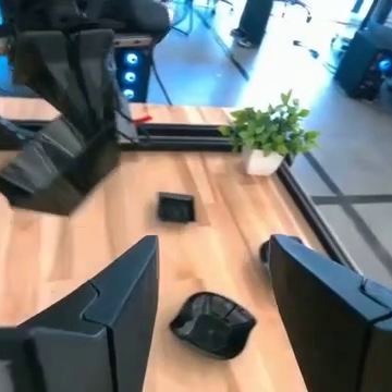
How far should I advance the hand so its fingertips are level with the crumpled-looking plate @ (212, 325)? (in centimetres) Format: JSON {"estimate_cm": 26.2}
